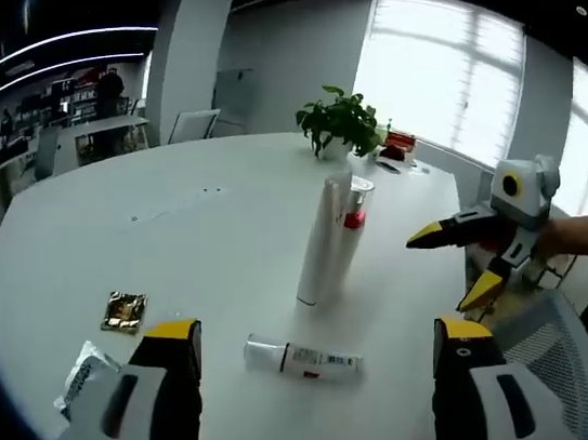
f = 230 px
(1) In this image, which is closer: the spot at column 399, row 67 or the spot at column 402, row 142?
Solution: spot at column 402, row 142
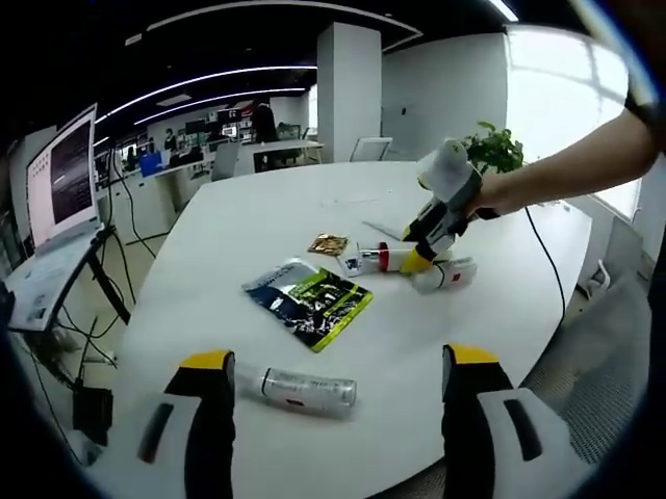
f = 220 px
(2) In this image, which is closer: the spot at column 357, row 73 or the spot at column 349, row 437?
Solution: spot at column 349, row 437
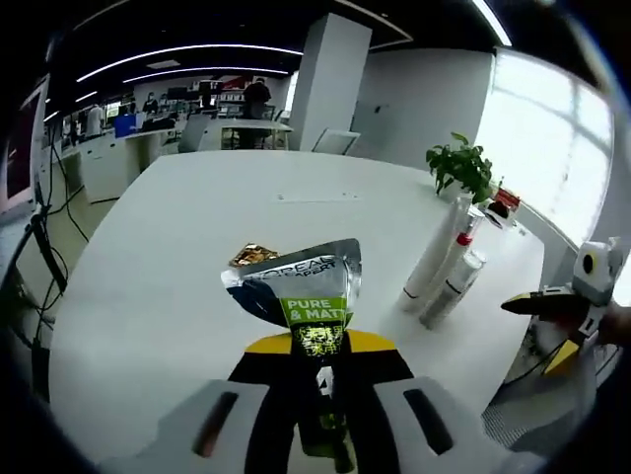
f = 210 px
(3) In this image, which is closer: the spot at column 341, row 313 or the spot at column 417, row 327?
Solution: spot at column 341, row 313
